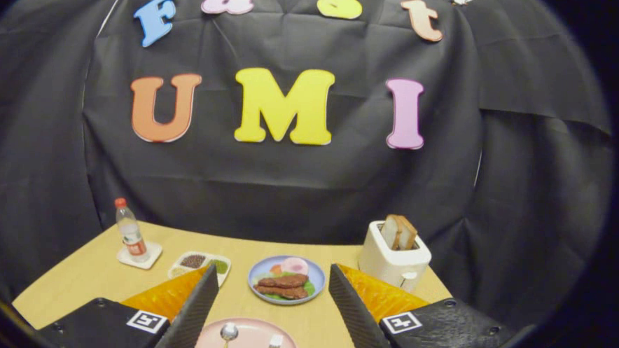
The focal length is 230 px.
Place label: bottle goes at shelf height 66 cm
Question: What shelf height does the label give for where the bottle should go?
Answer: 66 cm

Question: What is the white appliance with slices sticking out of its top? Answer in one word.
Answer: Toaster

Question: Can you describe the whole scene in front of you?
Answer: You are facing a light wooden table set with food and tableware, including a plate of food, a divided dish, a bottle and a white toaster with bread in it. Behind the table hangs a black cloth decorated with large colourful letters. Your two gripper fingers, with orange parts and square markers, reach in from the bottom.

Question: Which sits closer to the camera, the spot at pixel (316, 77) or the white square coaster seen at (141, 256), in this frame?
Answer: the white square coaster seen at (141, 256)

